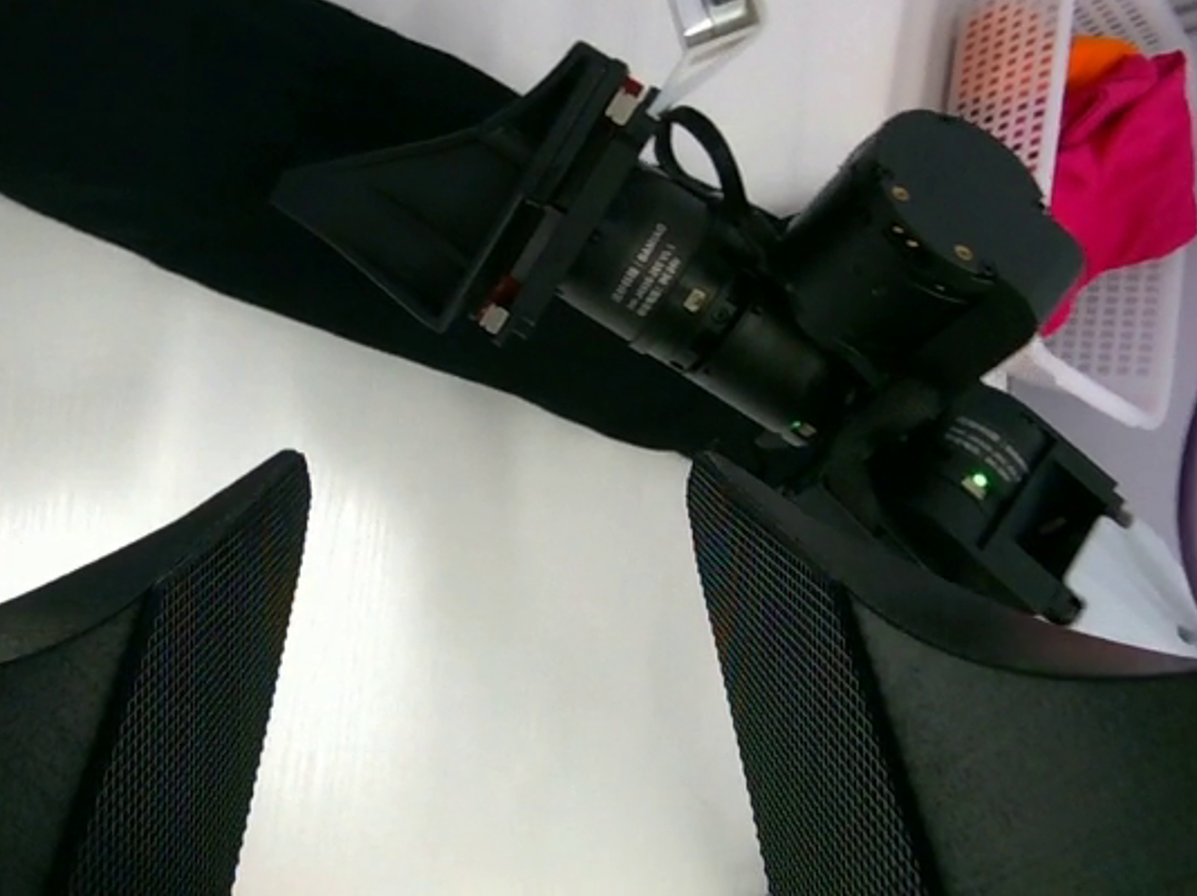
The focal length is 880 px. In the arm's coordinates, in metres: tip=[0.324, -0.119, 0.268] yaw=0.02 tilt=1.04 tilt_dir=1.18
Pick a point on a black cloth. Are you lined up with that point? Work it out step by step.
Black cloth: pixel (16, 32)
Where the gripper would land if lowered straight down: (150, 424)
Error right in the picture ≈ -0.053 m
Error up in the picture ≈ 0.149 m
Picture right, in the arm's axes = (cos(yaw), sin(yaw)) = (cos(0.02), sin(0.02)) = (1.000, 0.020)
Picture up, in the arm's axes = (-sin(yaw), cos(yaw)) = (-0.020, 1.000)
Move = error right * picture right + error up * picture up = -0.053 * (1.000, 0.020) + 0.149 * (-0.020, 1.000) = (-0.056, 0.148) m
Goal = tip + move = (0.324, -0.119) + (-0.056, 0.148) = (0.268, 0.029) m
Length of the move = sqrt((-0.056)^2 + 0.148^2) = 0.158 m
Lined up (within 0.02 m)? 0.158 >= 0.02, so no
